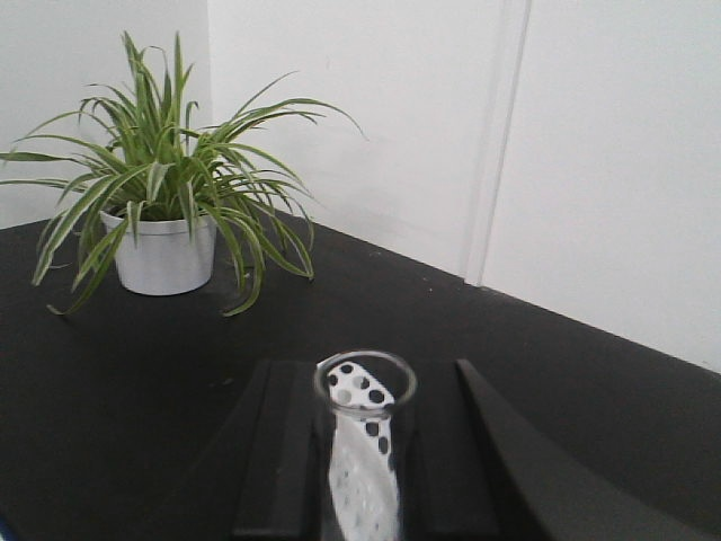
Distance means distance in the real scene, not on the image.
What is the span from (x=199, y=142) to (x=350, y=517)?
2.442ft

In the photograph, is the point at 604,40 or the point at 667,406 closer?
the point at 667,406

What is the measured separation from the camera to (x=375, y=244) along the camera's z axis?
1105 millimetres

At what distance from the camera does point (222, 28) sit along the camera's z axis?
1.212 m

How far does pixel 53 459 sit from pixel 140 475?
88 millimetres

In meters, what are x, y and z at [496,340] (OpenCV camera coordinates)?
(0.200, 0.131, 0.809)

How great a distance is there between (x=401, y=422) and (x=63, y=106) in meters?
1.144

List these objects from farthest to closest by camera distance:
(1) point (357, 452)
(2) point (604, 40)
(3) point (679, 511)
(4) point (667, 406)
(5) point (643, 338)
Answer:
(5) point (643, 338), (2) point (604, 40), (4) point (667, 406), (3) point (679, 511), (1) point (357, 452)

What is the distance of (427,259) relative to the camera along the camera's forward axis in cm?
103.6

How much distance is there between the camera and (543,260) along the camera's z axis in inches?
35.17

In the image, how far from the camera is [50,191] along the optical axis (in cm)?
107.8

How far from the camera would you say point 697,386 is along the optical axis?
2.441 ft

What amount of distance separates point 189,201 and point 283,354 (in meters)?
0.229

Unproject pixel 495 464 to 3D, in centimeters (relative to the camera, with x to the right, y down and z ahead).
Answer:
(2.1, 3.2, 8.5)

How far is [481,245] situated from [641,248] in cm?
24.6

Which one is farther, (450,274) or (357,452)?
(450,274)

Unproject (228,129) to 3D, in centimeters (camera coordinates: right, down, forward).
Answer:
(-19.6, -18.4, 83.9)

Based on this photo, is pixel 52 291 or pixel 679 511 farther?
pixel 52 291

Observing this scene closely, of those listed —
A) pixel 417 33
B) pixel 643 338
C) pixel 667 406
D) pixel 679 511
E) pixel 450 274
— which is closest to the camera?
pixel 679 511

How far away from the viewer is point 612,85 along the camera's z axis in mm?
762

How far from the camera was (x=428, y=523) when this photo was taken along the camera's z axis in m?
0.077

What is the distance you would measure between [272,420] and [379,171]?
97.1 cm

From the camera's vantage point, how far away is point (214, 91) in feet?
4.231
